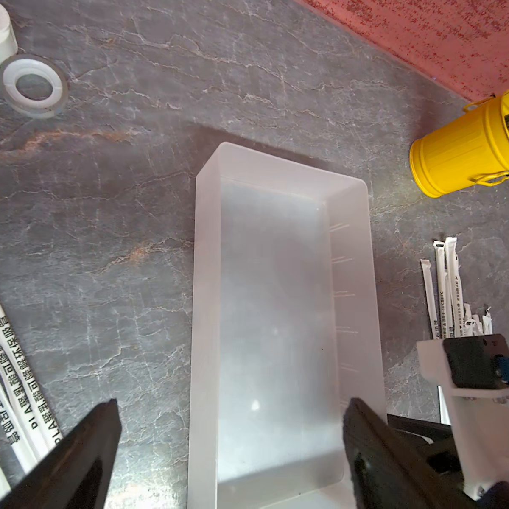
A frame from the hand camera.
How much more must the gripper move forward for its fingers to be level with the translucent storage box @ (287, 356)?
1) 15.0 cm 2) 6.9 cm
1)
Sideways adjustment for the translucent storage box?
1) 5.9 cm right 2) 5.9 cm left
1)
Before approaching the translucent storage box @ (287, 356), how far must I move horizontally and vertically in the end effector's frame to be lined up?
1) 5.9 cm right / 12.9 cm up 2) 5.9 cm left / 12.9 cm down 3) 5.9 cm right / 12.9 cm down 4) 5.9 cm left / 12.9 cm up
3)
